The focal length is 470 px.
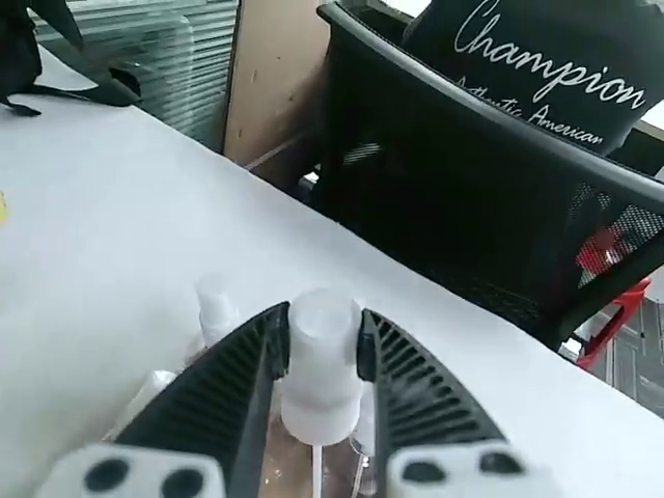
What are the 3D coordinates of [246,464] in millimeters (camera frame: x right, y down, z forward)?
(-14, 39, 84)

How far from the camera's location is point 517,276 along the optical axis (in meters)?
0.584

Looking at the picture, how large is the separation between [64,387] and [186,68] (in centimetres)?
81.0

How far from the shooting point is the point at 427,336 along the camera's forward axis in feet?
1.516

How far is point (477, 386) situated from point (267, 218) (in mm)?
278

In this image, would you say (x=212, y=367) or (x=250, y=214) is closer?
(x=212, y=367)

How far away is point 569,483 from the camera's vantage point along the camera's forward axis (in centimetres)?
38.4

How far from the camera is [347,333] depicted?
13.1 centimetres

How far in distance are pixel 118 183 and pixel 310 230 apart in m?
0.215

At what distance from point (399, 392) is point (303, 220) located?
17.83 inches

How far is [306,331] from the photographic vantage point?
130mm

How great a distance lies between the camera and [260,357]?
0.108 metres

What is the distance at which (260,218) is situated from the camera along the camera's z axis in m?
0.529

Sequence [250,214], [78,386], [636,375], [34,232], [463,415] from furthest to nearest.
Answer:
[636,375] > [250,214] > [34,232] > [78,386] > [463,415]

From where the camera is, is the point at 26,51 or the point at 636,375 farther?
the point at 636,375

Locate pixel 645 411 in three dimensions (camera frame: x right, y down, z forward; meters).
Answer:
(0.314, 0.164, 0.462)

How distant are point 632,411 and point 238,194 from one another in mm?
466

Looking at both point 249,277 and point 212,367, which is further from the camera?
point 249,277

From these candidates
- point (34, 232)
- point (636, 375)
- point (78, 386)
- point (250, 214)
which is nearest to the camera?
point (78, 386)

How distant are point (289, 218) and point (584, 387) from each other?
13.76 inches

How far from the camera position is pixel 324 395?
147 millimetres

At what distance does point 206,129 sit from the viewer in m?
1.134

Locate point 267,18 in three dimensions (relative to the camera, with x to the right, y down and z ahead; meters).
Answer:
(-0.130, -0.499, 1.041)
